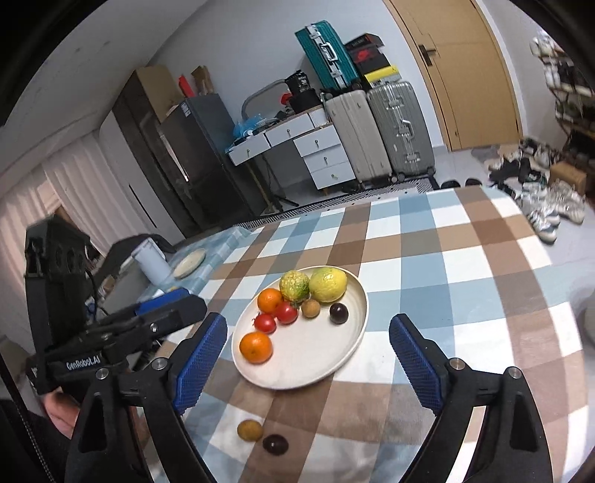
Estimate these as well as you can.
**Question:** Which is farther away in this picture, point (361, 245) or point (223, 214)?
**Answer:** point (223, 214)

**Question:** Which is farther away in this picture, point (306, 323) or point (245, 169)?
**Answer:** point (245, 169)

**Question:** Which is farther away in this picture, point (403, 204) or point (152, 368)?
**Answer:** point (403, 204)

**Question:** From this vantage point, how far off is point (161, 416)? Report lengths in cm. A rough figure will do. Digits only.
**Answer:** 5

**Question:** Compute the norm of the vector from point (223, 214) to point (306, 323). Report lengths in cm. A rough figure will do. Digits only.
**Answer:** 256

